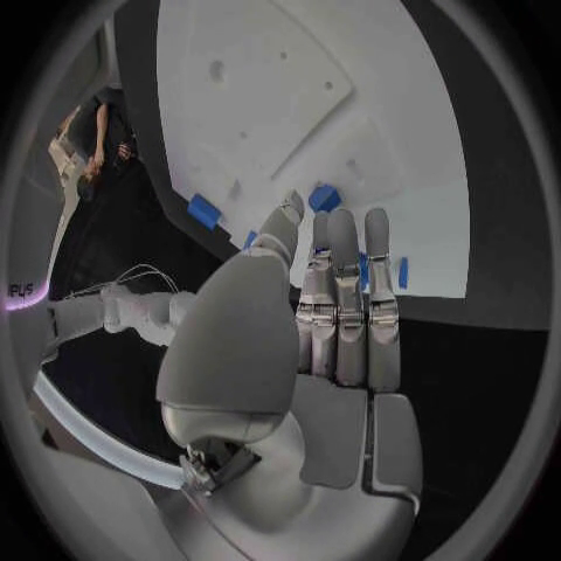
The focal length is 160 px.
- Check: the surface at (264,125) nearer than 20 cm to camera? Return a boolean.
- true
- Camera-to-surface at (403,214) range? In cm, please.
- approx. 11.7 cm
- Give the 3D distance separating the surface at (249,117) and the surface at (381,138). In cm, please.
- approx. 10.5 cm
- The surface at (381,138) — depth? In cm, please.
- approx. 8.3 cm
- Is the surface at (265,207) farther from the camera than the surface at (249,117)? Return a boolean.
- true
- How far does the surface at (239,131) sit from the surface at (264,125)? In cm, please.
- approx. 3.0 cm
- Range to the surface at (239,131)? In cm, please.
- approx. 12.4 cm
